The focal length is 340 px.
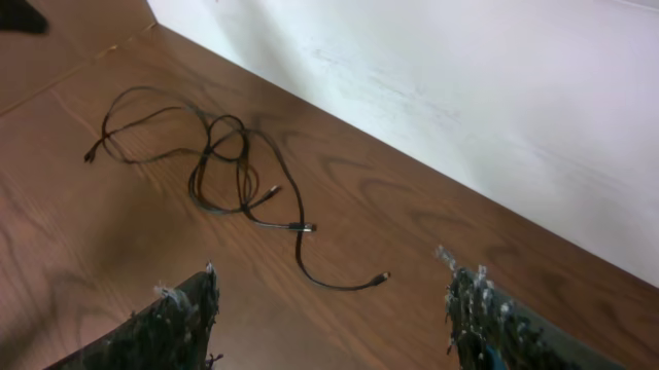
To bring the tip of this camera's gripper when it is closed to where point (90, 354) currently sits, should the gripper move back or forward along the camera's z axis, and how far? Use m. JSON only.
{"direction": "back", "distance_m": 0.038}

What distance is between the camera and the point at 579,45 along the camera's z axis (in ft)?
1.123

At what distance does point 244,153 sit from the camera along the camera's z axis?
685 millimetres

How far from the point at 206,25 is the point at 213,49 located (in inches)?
2.91

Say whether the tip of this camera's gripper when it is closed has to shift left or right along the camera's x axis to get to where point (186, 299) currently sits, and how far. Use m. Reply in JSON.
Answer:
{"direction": "left", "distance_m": 0.032}

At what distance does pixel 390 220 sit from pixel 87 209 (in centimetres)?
57.4

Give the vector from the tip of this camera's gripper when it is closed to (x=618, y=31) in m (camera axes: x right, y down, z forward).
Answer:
(0.277, -0.179, 0.220)

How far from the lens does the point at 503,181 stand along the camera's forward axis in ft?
1.776

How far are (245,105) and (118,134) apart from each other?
288 millimetres

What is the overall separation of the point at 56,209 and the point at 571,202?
0.896 m

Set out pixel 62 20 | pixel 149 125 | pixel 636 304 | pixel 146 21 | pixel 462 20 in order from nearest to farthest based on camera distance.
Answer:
pixel 462 20 → pixel 636 304 → pixel 149 125 → pixel 62 20 → pixel 146 21

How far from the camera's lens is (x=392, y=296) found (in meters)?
0.513

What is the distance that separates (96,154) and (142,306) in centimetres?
37.4

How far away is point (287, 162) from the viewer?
665 mm

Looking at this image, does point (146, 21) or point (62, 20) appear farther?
point (146, 21)

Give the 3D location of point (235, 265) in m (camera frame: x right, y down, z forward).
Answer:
(-0.152, 0.138, 0.556)

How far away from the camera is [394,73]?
53.0 centimetres

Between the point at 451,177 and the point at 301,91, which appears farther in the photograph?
the point at 301,91

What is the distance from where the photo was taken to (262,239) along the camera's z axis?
57.8cm

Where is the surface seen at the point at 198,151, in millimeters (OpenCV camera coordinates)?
(-267, -66, 697)

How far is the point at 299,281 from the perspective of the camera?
0.535m

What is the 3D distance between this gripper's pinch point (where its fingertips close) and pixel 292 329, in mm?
444

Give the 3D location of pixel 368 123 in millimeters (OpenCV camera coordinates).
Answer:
(83, -118, 668)

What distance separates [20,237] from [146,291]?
29.1cm

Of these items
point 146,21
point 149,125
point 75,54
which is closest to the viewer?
point 149,125

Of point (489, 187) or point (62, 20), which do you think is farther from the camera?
point (62, 20)

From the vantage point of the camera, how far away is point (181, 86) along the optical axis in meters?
0.812
